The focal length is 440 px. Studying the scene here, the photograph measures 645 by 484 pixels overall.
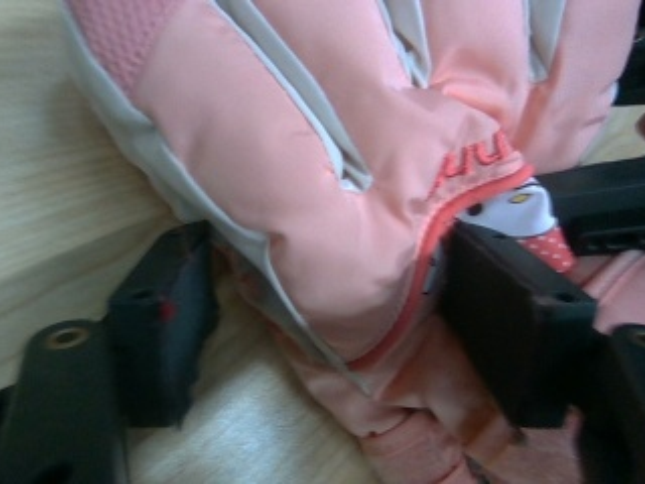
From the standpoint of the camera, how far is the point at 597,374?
0.210 ft

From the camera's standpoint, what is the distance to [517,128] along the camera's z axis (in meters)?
0.102

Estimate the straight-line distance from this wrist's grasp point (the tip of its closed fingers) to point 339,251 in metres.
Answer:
0.034

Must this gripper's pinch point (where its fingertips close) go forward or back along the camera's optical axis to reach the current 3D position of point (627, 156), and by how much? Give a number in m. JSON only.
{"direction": "forward", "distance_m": 0.174}

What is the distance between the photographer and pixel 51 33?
101 millimetres

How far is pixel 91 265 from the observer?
9.4 centimetres

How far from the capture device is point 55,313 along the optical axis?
0.088m

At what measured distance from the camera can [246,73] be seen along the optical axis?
7.4 centimetres

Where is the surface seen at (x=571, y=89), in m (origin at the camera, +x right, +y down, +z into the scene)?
(0.056, -0.034, 0.103)

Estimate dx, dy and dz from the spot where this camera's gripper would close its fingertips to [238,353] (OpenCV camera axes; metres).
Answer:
(-0.022, 0.021, -0.005)

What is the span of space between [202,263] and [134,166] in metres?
0.040

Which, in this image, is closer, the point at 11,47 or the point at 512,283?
the point at 512,283

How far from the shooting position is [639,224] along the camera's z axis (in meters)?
0.088

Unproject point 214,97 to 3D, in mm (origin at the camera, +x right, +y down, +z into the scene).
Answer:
(-18, -24, 73)

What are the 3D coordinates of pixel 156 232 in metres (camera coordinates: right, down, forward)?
(-0.040, -0.002, 0.101)

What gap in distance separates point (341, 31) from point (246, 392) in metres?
0.084

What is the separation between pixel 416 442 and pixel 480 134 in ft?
0.220

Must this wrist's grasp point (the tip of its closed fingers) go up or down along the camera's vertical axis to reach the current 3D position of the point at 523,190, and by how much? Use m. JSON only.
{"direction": "up", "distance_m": 0.018}

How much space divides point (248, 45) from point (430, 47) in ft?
0.128

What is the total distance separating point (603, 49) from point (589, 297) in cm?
6.9

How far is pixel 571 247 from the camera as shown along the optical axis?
9.5 centimetres

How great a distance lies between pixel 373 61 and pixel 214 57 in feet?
0.097

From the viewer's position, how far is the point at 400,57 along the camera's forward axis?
87 mm

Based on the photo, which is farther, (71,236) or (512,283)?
(71,236)

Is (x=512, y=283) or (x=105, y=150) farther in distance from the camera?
(x=105, y=150)
